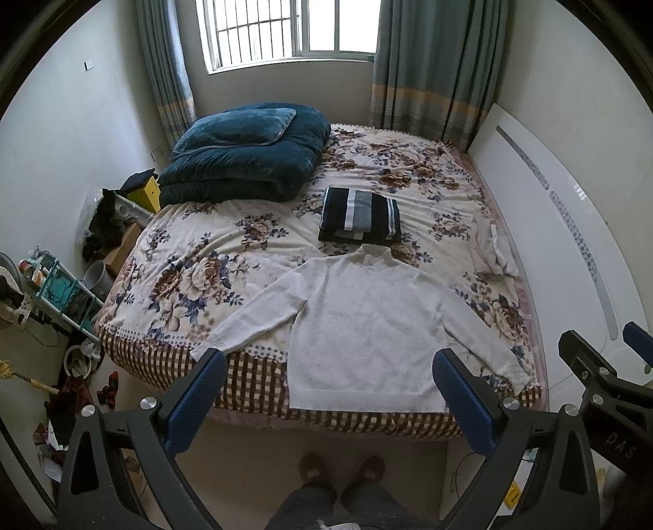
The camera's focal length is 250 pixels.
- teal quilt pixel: (245, 159)
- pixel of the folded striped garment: (359, 214)
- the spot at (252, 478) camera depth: 800 mm
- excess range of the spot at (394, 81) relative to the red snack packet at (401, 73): No red snack packet in view
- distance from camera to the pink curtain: Pink curtain not visible
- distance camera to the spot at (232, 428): 928 mm
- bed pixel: (196, 261)
